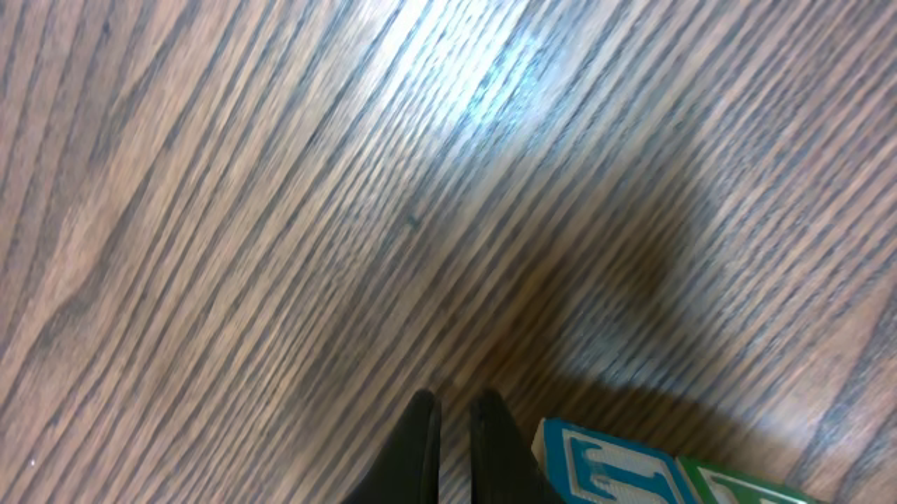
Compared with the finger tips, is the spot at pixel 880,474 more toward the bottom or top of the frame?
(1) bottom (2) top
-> (1) bottom
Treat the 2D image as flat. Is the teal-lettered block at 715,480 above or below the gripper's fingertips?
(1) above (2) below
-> (2) below
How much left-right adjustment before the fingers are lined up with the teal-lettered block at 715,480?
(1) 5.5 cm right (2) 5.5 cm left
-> (1) 5.5 cm right
